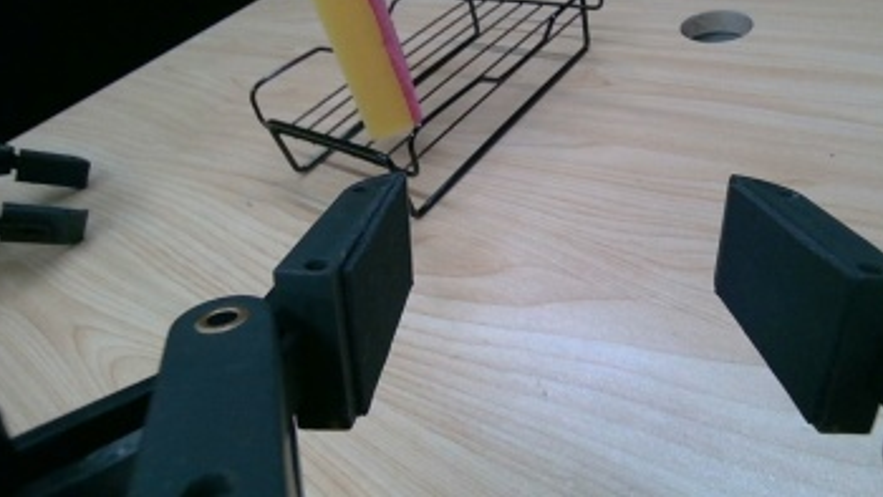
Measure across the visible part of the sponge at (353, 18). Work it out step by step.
Actual size: about 3.0 cm
Endpoints: (326, 29), (385, 6)
Size in pixels = sqrt((385 - 326)^2 + (29 - 6)^2) = 63 px
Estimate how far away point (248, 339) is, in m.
0.062
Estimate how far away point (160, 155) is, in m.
0.423
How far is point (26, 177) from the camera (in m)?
0.383
